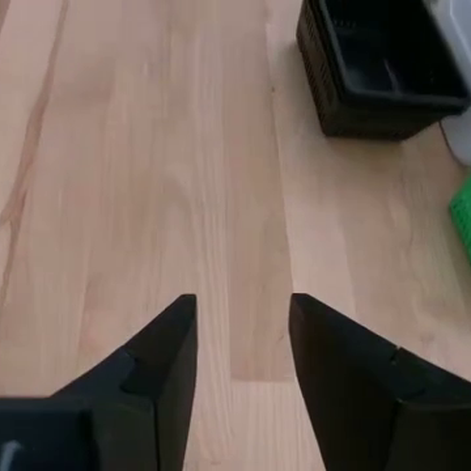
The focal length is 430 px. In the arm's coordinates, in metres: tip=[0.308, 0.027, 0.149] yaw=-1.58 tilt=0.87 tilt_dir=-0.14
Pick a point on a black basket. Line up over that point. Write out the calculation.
Black basket: pixel (385, 76)
Spot straight below the gripper: (176, 397)
Gap right in the image ≈ 0.190 m
Gap up in the image ≈ 0.295 m
Image right, in the arm's axes = (cos(yaw), sin(yaw)) = (cos(-1.58), sin(-1.58)) = (-0.009, -1.000)
Image up, in the arm's axes = (-sin(yaw), cos(yaw)) = (1.000, -0.009)
Move = gap right × image right + gap up × image up = 0.190 × (-0.009, -1.000) + 0.295 × (1.000, -0.009) = (0.293, -0.193) m
New position = tip + move = (0.308, 0.027) + (0.293, -0.193) = (0.601, -0.166) m
Distance to move = √(0.293² + (-0.193)²) = 0.351 m
Already lined up (within 0.02 m)? 0.351 ≥ 0.02, so no
